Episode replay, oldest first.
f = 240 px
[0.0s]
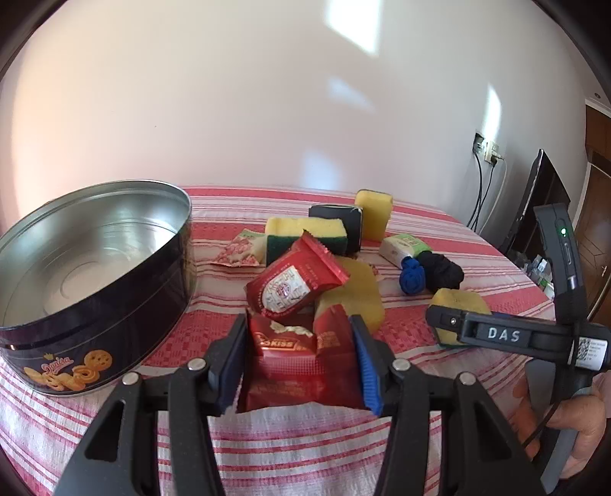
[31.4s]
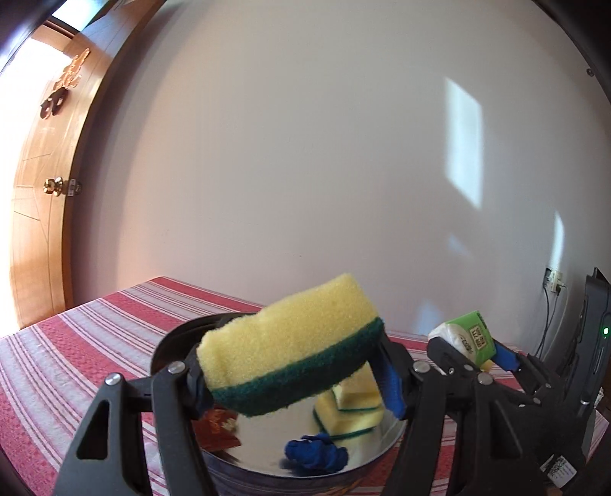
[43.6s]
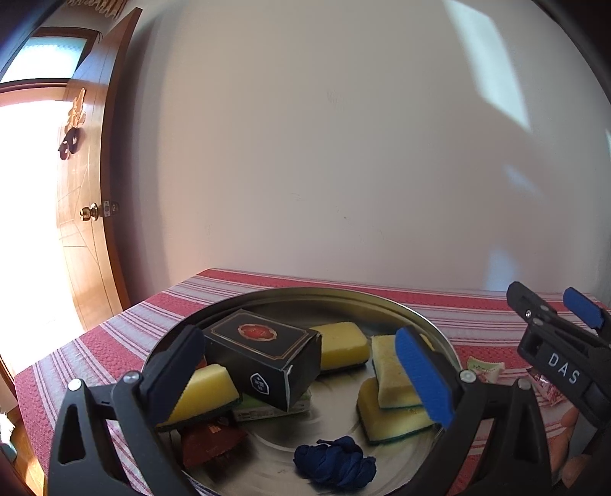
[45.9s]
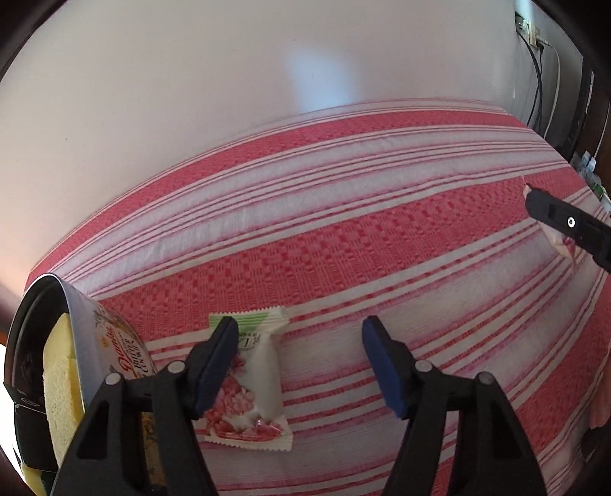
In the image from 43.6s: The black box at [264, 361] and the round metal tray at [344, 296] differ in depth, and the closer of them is the black box.
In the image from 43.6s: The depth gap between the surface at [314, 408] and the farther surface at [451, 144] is 18 cm.
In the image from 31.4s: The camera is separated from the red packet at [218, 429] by 15 cm.
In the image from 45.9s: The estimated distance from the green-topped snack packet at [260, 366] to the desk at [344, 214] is 12 cm.
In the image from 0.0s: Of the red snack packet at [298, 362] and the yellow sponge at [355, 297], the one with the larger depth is the yellow sponge.
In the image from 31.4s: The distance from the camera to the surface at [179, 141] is 51 cm.
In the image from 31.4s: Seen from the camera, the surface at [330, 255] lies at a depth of 53 cm.
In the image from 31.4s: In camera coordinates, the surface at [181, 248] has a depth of 55 cm.
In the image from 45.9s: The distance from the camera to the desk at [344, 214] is 17 cm.
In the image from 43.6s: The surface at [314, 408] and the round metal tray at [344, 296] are 17 cm apart.
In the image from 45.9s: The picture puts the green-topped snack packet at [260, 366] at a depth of 11 cm.
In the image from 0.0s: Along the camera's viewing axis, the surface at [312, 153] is 45 cm out.
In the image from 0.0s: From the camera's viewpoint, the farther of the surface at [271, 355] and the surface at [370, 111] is the surface at [370, 111].
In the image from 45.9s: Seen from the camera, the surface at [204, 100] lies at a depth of 26 cm.
